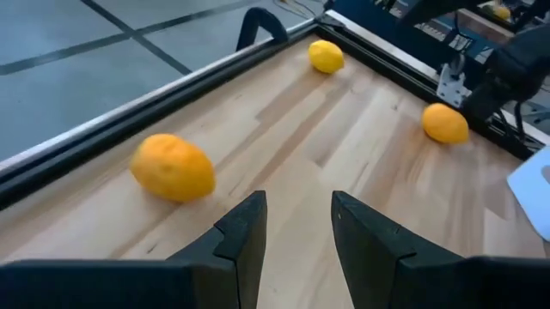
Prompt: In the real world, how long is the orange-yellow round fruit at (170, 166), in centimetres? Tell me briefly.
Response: Roughly 7.5 centimetres.

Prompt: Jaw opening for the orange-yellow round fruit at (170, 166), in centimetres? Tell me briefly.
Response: About 5.3 centimetres across.

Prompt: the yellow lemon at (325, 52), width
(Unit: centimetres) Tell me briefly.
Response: Something like 5.9 centimetres.

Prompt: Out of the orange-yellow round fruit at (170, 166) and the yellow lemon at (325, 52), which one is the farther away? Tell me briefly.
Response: I think the yellow lemon.

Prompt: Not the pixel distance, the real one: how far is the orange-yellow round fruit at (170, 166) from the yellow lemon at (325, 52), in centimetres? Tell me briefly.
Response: It's about 35.5 centimetres.

